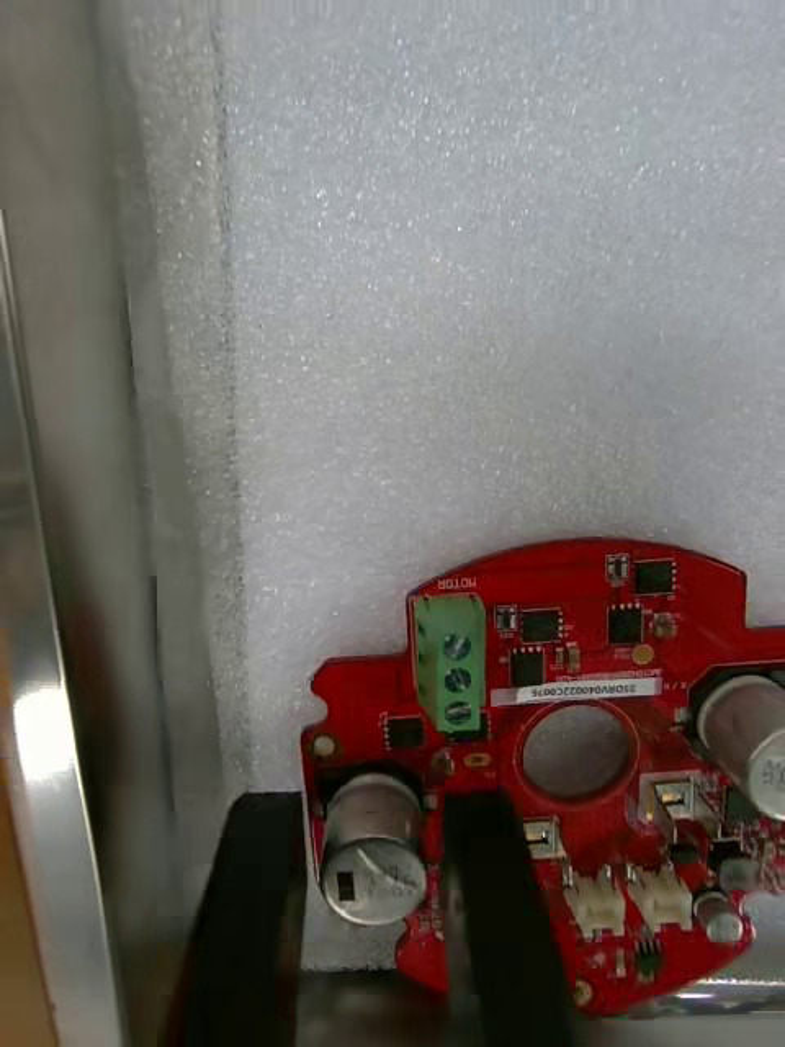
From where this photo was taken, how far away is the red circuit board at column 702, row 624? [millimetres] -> 104 millimetres.
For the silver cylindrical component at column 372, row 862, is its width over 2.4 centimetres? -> No.
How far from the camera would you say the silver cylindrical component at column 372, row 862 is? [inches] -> 3.7 inches.
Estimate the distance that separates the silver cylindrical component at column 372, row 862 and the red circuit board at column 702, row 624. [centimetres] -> 6.4 centimetres.
